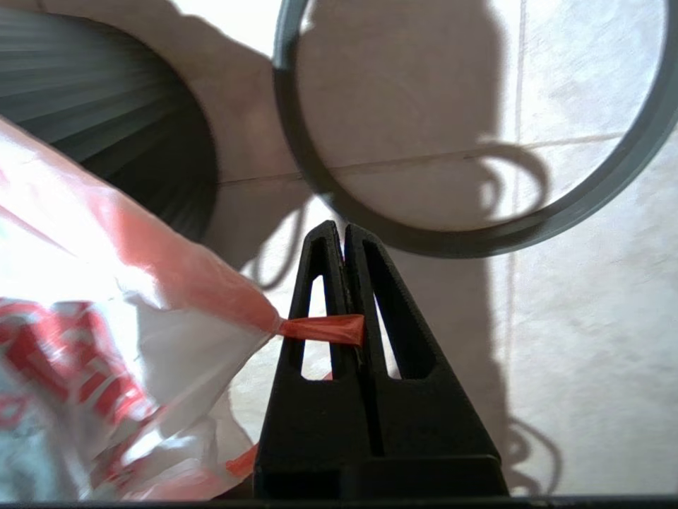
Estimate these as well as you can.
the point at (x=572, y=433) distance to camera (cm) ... 44
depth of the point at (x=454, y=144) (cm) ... 32
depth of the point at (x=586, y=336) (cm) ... 39
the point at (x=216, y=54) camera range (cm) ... 30
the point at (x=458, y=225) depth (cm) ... 35
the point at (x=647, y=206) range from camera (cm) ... 34
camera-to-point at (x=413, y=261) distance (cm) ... 37
